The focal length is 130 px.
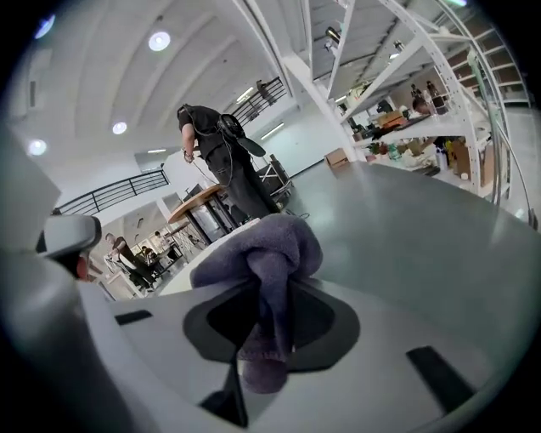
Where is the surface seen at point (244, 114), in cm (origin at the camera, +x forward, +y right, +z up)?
(414.6, -103.8, 398.3)

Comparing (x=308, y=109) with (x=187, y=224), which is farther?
(x=308, y=109)

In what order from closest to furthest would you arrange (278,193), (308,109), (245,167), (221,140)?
(221,140) < (245,167) < (278,193) < (308,109)

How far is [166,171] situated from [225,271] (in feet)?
21.223

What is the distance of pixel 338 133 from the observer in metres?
1.803

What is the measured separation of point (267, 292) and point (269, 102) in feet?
19.207

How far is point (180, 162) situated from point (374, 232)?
565.1cm

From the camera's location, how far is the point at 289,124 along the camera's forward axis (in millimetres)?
4681

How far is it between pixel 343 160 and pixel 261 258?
2.700m

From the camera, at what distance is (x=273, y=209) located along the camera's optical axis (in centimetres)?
125.2

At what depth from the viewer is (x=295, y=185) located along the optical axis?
10.357 feet

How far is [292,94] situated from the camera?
310.0 cm

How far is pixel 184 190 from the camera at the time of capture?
4.410m

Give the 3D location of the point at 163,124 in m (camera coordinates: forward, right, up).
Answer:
(4.132, -5.047, 4.263)

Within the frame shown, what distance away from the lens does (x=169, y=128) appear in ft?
15.201

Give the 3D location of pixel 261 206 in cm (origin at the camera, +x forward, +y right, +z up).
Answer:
(116.2, -8.5, 9.3)

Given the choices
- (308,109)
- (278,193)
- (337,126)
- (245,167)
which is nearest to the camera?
(245,167)

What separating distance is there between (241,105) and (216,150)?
4987 mm

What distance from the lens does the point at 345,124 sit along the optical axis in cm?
163.4

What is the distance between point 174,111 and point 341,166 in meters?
7.036

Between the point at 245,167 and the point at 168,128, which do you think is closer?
the point at 245,167

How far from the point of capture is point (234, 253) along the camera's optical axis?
0.330ft

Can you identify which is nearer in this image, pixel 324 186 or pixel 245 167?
pixel 245 167
